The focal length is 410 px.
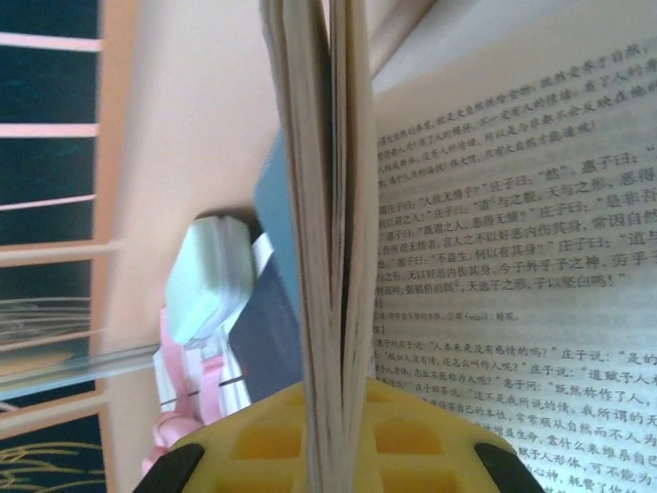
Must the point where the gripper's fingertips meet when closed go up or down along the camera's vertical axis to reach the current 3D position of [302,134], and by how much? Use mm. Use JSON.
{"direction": "up", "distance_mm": 51}

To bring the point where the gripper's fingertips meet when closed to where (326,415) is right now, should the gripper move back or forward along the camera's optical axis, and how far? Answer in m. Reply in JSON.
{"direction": "back", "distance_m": 0.032}

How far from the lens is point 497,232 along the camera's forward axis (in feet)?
0.467

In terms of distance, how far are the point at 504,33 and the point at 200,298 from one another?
0.273m

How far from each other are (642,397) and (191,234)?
29.0 cm

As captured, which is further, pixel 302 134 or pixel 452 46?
pixel 452 46

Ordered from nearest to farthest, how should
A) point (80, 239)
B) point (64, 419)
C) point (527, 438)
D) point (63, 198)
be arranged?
point (527, 438)
point (63, 198)
point (80, 239)
point (64, 419)

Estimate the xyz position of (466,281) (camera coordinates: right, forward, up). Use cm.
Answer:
(5.2, 15.3, -1.2)

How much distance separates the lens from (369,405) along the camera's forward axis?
7.6 centimetres

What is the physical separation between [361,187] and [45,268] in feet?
1.228

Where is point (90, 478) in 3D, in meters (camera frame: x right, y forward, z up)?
(-0.452, 0.764, -0.433)

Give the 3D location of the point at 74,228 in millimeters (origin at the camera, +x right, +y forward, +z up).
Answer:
(-183, 290, 16)

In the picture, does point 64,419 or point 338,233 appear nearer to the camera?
point 338,233

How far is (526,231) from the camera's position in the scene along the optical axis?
0.134m

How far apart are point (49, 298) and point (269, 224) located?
31.2cm

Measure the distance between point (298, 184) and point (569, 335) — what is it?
0.353 feet

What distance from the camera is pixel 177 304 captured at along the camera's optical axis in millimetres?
390

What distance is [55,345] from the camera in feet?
2.067

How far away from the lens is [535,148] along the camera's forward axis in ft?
0.425

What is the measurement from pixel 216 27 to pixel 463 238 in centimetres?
12.7

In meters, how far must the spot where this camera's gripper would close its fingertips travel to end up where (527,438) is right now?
0.084

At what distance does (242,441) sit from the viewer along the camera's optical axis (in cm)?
6.6

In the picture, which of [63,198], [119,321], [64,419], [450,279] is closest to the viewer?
[450,279]

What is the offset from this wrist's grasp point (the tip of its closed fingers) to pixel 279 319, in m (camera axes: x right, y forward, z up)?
(-0.036, 0.190, -0.014)

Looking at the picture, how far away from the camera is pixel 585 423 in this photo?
122 mm

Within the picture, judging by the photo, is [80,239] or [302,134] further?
[80,239]

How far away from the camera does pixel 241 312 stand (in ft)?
1.107
